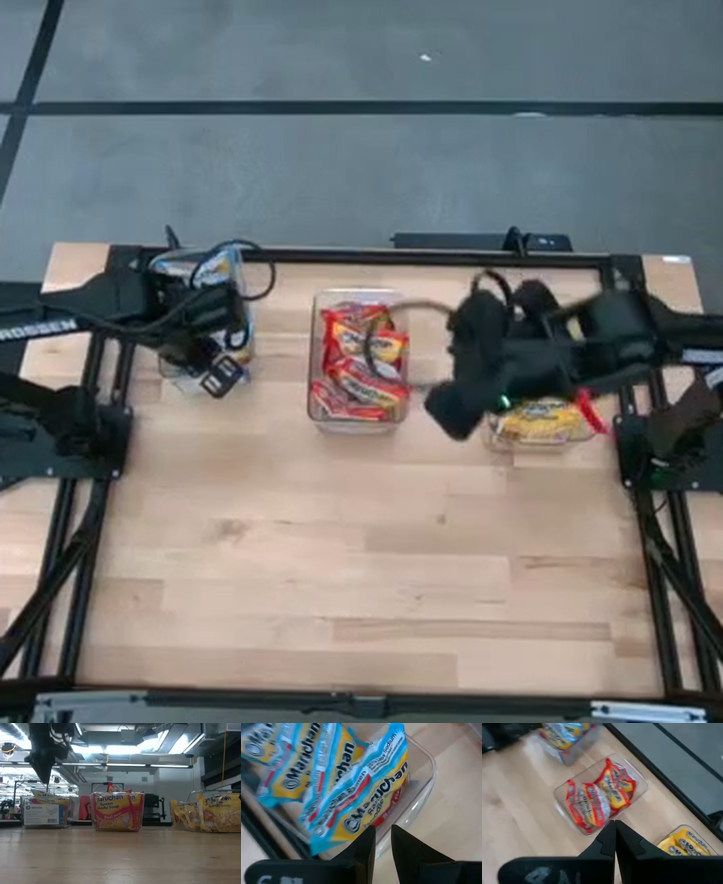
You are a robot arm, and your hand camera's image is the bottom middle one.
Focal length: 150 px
**Question:** left or right of the gripper, the top blue packet at (359, 799)? Return JSON.
**Answer:** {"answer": "left"}

**Question:** How far does the TCP still need to travel forward to reach the level of the top blue packet at (359, 799)? (Unit: metres) Return JSON.
**Answer:** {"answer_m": 0.036}

**Question:** Estimate the vertical offset, in the tool frame, from the end-effector axis to the top blue packet at (359, 799). (Unit: metres) Return JSON. Use signs: + is up.
**Answer:** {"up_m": 0.013}

